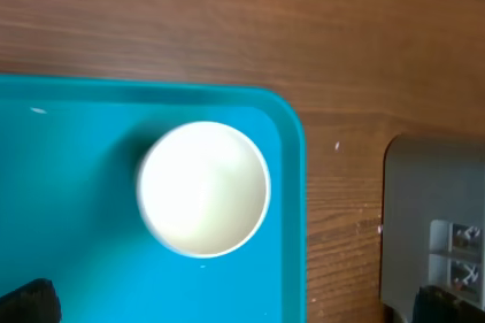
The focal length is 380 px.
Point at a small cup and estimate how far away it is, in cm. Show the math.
Pixel: (203, 182)
Endpoints: (203, 122), (203, 256)
Size in the image = 256 - 122 = 134 px
True size ≈ 7.5 cm
Depth = focal length * true size / size in the image = 380 * 7.5 / 134 = 21.3 cm
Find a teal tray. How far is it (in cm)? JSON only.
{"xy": [7, 151], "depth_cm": 24.0}
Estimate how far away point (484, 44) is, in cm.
43.2
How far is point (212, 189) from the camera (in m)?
0.212
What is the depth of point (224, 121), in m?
0.300
